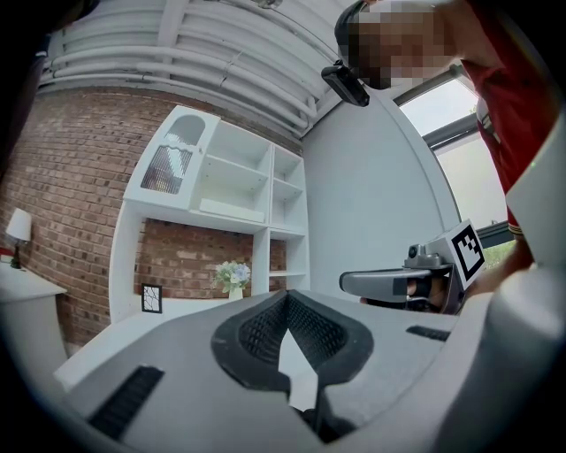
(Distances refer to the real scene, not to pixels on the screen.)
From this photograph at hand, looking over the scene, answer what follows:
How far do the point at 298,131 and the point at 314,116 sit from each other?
0.275 meters

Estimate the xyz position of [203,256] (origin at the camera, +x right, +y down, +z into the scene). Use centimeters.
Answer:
(-51.0, 19.3, 76.0)

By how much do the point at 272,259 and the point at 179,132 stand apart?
1039 millimetres

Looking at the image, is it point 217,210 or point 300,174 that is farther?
point 300,174

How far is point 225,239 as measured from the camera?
2.827ft

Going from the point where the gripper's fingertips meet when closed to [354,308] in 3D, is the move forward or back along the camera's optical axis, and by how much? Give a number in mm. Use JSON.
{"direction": "back", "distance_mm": 41}

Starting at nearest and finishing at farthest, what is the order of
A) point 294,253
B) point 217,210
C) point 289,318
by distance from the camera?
point 289,318 → point 217,210 → point 294,253

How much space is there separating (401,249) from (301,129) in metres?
1.600

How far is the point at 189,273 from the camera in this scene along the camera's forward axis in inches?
26.94

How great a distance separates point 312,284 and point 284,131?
1.858m

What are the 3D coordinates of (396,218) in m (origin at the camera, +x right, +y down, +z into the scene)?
(0.788, -0.054, 0.780)

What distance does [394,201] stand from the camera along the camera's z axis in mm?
802

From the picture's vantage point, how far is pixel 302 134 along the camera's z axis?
1466 mm

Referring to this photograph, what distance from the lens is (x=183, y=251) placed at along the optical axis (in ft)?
2.272

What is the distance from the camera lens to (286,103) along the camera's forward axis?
1.192 meters

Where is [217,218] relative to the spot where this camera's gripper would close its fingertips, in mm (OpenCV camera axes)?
(-320, -89, 477)

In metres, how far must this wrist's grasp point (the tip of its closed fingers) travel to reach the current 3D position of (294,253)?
0.843

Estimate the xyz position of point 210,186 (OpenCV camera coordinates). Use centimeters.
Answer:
(-50.0, -26.5, 81.0)

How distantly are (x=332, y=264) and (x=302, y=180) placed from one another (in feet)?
2.460

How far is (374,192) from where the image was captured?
92.6cm

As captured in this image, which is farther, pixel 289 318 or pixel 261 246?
pixel 261 246

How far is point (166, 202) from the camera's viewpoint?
1.458ft

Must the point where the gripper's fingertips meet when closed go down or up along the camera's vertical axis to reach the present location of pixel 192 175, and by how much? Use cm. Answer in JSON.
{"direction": "up", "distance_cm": 28.6}

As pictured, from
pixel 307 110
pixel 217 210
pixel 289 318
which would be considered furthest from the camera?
pixel 307 110

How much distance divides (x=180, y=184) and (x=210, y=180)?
0.332 m

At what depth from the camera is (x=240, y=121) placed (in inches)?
46.48

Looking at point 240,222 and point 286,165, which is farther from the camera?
point 286,165
